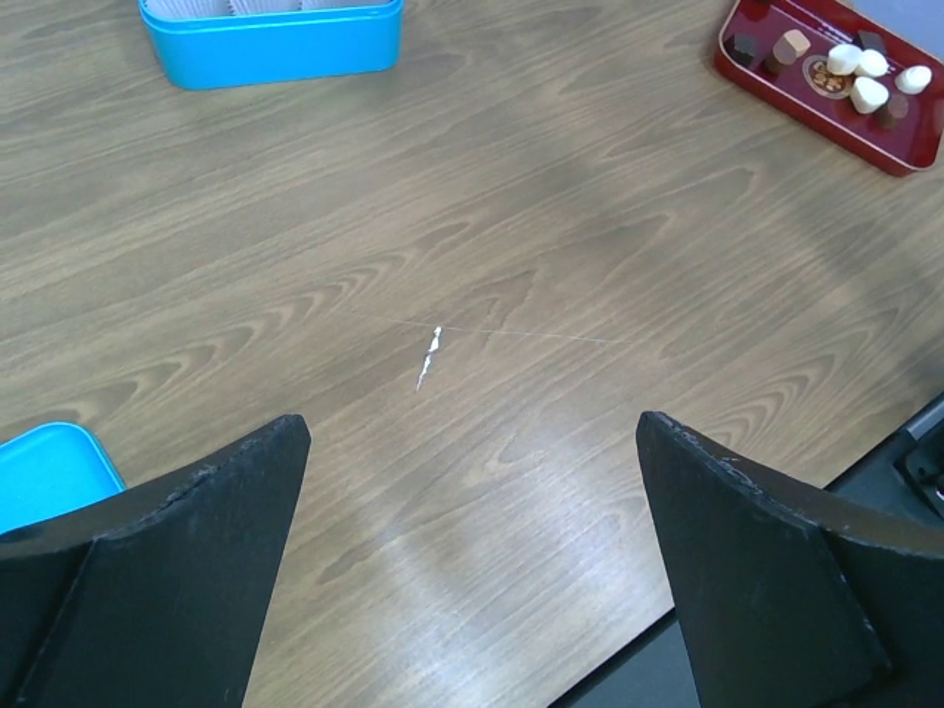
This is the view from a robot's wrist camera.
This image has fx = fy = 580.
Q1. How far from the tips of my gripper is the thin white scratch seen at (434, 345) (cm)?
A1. 26.6

